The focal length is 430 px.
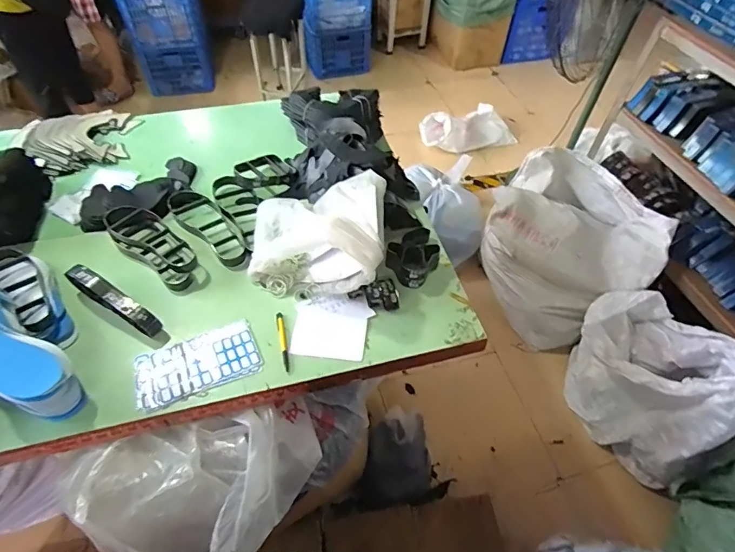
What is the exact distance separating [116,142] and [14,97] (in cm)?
130.8

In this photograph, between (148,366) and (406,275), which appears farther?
(406,275)

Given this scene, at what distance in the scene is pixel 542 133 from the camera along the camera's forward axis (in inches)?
100.70

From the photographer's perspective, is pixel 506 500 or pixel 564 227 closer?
pixel 506 500

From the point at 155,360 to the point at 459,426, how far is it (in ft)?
3.550

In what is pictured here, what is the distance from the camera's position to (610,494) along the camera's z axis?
141.3 centimetres

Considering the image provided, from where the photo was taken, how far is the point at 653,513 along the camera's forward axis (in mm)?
1392

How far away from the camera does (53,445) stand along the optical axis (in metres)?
0.753

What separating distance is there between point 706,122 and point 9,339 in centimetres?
181.8

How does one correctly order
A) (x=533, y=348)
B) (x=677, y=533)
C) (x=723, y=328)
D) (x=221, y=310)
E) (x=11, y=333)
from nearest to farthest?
(x=11, y=333) < (x=221, y=310) < (x=677, y=533) < (x=723, y=328) < (x=533, y=348)

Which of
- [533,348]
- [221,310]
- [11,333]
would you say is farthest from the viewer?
[533,348]

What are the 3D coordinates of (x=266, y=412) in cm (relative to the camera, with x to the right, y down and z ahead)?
(-19.8, 26.7, 84.2)

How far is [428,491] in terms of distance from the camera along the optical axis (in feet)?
4.499

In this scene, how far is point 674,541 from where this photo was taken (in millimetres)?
1216

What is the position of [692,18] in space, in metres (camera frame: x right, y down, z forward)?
(0.956, -0.757, 1.269)

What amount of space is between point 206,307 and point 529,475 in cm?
119.2

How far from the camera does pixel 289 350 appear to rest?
88.7 cm

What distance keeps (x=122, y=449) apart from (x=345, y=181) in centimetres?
70.6

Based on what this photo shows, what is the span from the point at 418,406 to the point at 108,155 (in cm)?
127.5

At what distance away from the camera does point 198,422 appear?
0.825 m

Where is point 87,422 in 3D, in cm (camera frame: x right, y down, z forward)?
(-51.7, 27.0, 79.5)

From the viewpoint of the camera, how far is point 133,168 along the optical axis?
1.238 metres

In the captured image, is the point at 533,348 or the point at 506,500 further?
the point at 533,348
